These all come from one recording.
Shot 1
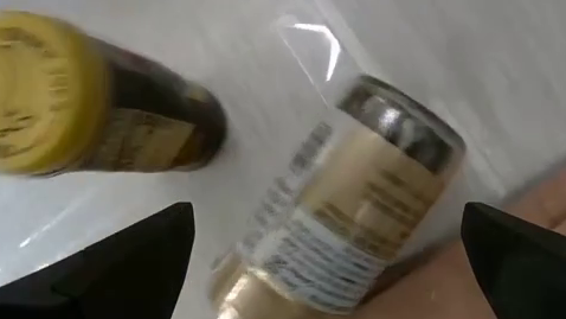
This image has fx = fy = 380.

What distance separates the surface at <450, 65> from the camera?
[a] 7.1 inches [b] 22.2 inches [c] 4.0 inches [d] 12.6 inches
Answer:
[a]
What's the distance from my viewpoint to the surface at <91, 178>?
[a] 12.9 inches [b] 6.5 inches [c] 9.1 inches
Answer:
[c]
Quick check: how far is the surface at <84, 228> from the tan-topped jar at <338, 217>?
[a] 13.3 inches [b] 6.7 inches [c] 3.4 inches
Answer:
[b]
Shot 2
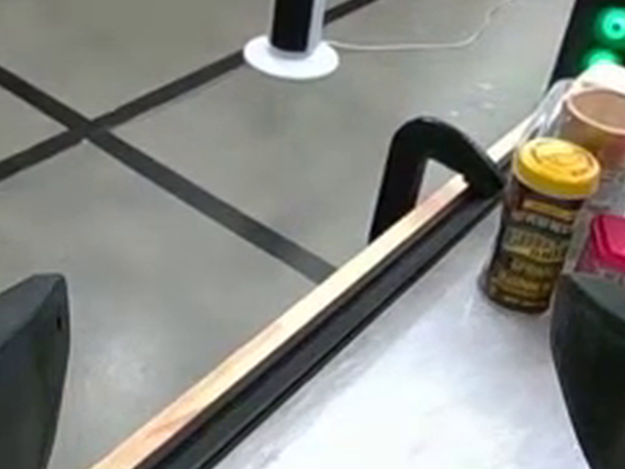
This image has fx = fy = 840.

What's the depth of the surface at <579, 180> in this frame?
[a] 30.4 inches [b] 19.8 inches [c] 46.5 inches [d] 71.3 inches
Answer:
[b]
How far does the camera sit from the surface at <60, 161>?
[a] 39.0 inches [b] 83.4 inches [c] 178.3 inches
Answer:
[b]
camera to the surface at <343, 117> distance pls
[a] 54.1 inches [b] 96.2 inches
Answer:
[b]
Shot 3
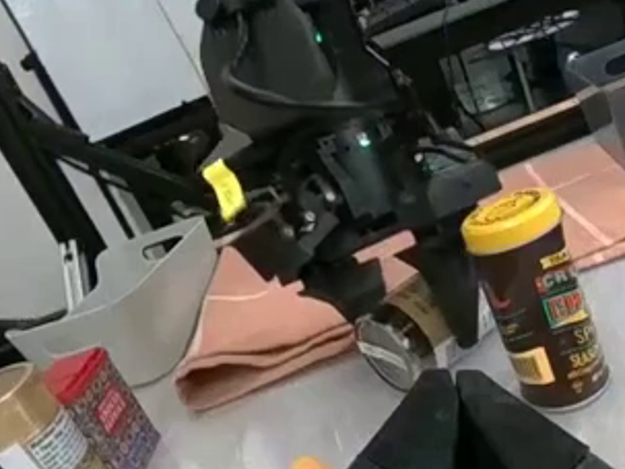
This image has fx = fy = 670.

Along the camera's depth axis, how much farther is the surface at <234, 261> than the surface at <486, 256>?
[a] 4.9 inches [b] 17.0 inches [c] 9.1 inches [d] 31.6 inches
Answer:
[b]
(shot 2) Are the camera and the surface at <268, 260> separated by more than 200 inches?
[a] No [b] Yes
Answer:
[a]
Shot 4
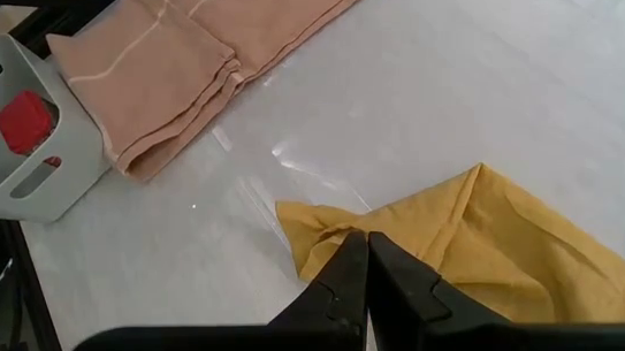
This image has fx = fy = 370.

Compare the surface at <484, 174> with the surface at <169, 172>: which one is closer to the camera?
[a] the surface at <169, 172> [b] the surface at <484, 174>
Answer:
[b]
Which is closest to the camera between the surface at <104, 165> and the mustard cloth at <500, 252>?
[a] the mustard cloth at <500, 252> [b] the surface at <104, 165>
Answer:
[a]
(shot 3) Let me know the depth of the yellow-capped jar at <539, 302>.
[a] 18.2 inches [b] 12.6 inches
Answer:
[b]
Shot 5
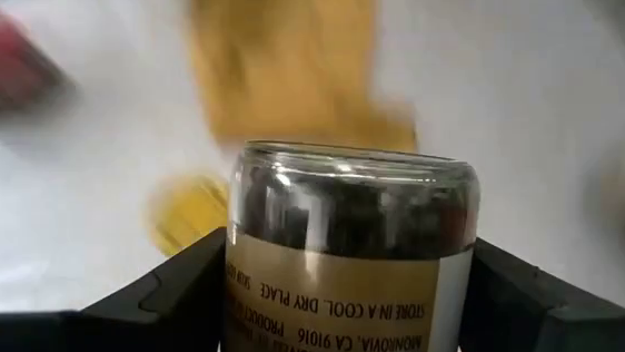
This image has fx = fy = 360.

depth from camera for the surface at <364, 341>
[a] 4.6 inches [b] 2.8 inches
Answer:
[b]
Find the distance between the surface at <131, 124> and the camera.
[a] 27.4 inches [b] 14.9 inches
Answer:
[b]
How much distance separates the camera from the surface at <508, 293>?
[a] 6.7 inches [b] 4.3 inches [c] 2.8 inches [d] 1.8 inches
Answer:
[c]
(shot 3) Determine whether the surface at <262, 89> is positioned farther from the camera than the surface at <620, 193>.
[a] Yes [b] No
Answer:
[b]
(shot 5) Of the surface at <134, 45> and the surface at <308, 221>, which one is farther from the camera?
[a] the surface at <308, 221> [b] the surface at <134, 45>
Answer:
[b]
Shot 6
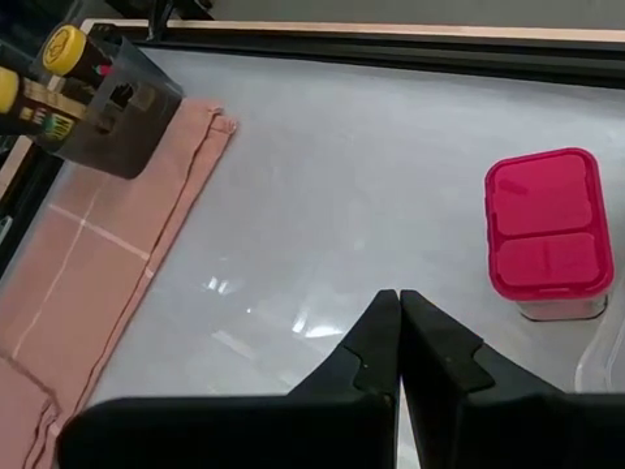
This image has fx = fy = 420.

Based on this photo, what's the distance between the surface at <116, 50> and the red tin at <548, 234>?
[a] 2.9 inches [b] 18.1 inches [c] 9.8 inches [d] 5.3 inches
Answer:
[b]
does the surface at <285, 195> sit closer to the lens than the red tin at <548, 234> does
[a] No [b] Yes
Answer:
[a]
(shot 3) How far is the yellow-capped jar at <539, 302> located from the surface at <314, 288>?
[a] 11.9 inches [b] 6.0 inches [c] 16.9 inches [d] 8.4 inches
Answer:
[b]
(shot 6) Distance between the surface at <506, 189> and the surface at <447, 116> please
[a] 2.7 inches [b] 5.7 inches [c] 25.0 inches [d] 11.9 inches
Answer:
[b]
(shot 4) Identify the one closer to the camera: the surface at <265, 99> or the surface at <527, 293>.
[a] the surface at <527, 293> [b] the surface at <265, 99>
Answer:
[a]
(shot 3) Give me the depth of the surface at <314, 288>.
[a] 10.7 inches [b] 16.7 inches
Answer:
[b]
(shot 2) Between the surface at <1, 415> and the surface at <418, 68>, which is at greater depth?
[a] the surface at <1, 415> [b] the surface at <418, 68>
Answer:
[b]
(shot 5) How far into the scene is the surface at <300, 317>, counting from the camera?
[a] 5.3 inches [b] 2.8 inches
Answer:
[b]
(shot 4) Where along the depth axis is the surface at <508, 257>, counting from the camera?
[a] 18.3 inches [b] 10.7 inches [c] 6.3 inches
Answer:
[b]
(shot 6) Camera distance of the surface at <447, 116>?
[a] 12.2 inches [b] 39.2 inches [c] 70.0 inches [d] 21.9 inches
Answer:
[a]
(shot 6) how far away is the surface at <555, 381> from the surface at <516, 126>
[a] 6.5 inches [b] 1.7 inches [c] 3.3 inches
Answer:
[a]
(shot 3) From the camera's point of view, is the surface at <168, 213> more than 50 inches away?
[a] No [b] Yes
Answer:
[a]
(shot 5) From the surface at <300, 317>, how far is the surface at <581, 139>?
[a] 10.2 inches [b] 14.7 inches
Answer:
[b]
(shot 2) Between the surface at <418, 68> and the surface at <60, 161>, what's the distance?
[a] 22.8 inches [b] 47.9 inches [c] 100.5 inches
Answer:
[b]
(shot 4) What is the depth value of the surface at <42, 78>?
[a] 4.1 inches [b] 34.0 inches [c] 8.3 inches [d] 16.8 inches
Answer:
[d]
